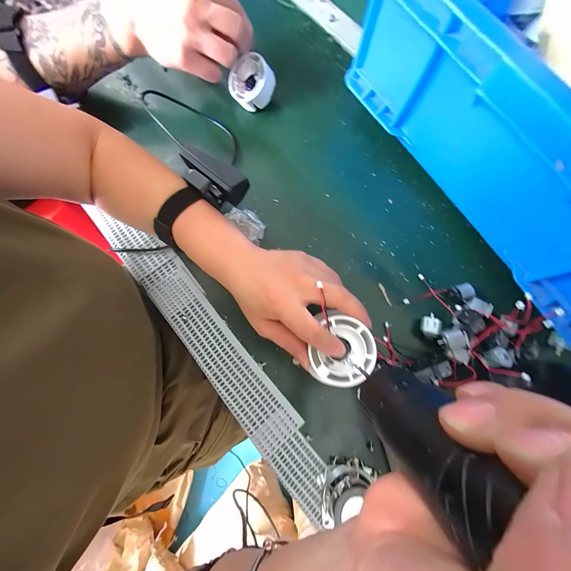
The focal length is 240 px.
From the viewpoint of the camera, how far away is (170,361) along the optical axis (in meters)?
0.306

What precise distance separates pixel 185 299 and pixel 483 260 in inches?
13.91

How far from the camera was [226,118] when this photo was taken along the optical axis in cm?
34.8

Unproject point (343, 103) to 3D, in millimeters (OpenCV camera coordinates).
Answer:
(75, -236, 314)

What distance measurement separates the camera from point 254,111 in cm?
32.9

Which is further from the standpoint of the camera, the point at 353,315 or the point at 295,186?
the point at 295,186

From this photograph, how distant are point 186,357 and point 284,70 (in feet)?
1.448

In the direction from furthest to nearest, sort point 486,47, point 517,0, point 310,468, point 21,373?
point 517,0, point 310,468, point 486,47, point 21,373

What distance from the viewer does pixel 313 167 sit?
1.078 ft

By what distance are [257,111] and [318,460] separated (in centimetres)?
43.2

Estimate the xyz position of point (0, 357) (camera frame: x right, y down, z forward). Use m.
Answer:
(-0.151, 0.038, 0.128)

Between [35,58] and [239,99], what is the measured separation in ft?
0.709

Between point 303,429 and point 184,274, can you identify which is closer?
point 303,429

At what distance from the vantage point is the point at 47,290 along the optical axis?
0.154 metres

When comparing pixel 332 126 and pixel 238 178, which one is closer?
pixel 238 178

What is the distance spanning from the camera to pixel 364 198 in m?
0.310

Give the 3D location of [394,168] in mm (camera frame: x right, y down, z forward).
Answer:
(138, -149, 307)

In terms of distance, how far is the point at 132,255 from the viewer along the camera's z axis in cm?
29.1

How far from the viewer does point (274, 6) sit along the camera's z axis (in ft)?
1.217

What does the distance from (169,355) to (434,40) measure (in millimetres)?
407

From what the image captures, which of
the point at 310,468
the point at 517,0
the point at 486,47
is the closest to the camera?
the point at 486,47

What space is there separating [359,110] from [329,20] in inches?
7.13

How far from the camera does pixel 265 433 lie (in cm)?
25.6
